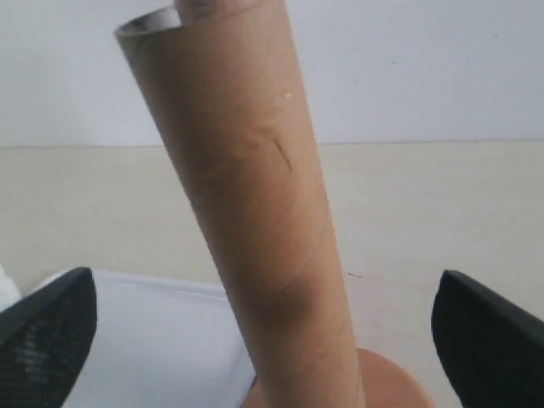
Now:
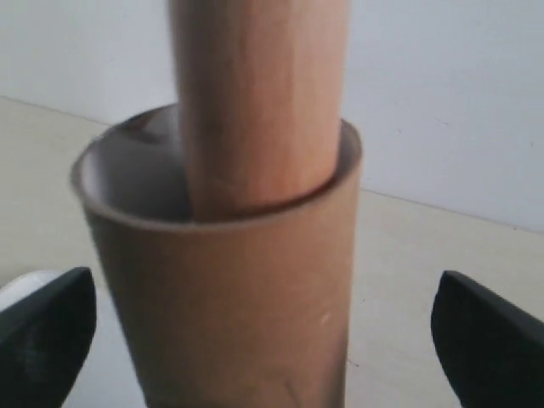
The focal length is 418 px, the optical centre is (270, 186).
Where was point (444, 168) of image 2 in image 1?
[403, 107]
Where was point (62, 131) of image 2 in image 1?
[52, 163]
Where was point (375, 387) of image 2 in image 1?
[380, 288]
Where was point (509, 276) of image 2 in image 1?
[477, 181]
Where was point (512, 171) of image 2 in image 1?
[459, 93]
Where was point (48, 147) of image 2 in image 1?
[43, 178]
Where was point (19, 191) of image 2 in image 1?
[26, 220]
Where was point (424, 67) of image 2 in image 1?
[364, 20]
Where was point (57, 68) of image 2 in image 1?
[35, 104]
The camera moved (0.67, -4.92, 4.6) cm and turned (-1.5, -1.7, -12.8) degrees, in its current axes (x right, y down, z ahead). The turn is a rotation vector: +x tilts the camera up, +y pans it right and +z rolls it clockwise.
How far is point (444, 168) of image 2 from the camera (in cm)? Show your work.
Same point in image 1: (403, 107)
Lens distortion: small
Corrected for the turn = (403, 107) rotated by (1.5, 1.7, 12.8) degrees = (433, 128)
Disparity in y = 128 − 168 = -40 px
Pixels from centre = 128 − 186 = -58 px
Depth = (focal length × move down − pixels from centre × move ahead) / disparity = (418 × (-4.92) − (-58) × 4.6) / (-40) = (-2056.56 − (-266.8)) / (-40) = -1789.76 / (-40) = 44.7 cm
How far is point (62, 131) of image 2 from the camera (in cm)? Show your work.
Same point in image 1: (52, 163)
Lens distortion: small
Corrected for the turn = (52, 163) rotated by (1.5, 1.7, 12.8) degrees = (78, 107)
Disparity in y = 107 − 131 = -24 px
Pixels from centre = 107 − 186 = -79 px
Depth = (focal length × move down − pixels from centre × move ahead) / disparity = (418 × (-4.92) − (-79) × 4.6) / (-24) = (-2056.56 − (-363.4)) / (-24) = -1693.16 / (-24) = 70.5 cm
